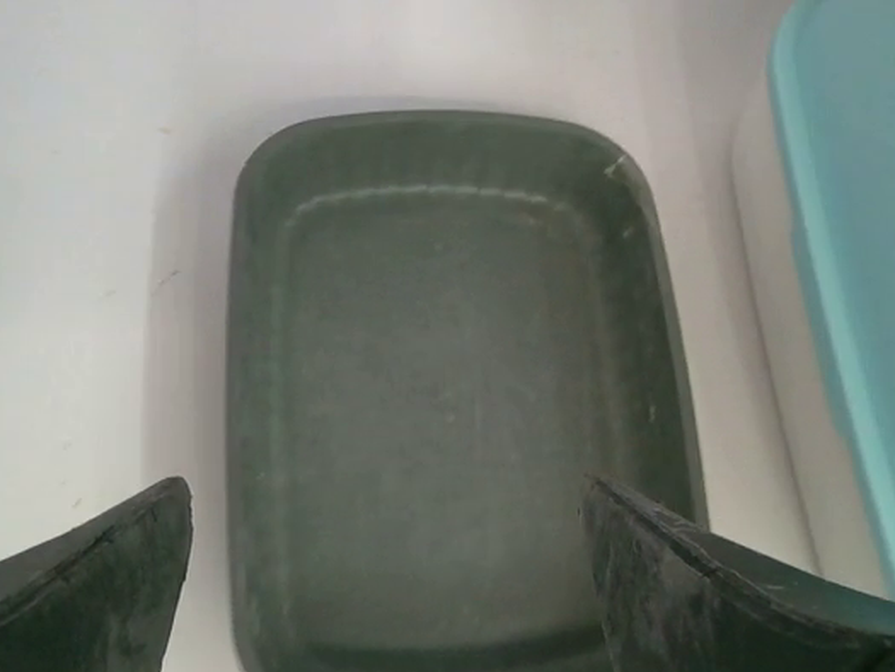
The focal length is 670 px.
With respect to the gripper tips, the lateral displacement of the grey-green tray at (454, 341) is 4.3 centimetres right.
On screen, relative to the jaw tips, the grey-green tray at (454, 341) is higher.
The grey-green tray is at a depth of 43.6 centimetres.
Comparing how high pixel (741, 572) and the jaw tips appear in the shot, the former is lower.
